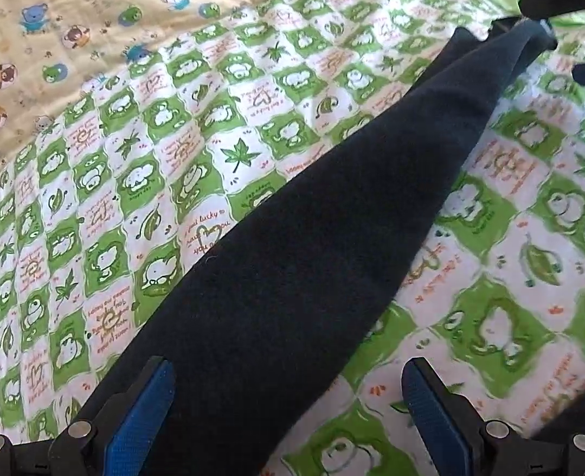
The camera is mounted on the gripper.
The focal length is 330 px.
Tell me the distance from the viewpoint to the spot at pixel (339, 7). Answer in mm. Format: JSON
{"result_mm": 323}
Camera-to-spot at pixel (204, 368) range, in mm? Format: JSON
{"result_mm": 114}
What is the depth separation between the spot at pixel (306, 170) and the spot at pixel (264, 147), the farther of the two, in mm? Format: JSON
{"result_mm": 88}
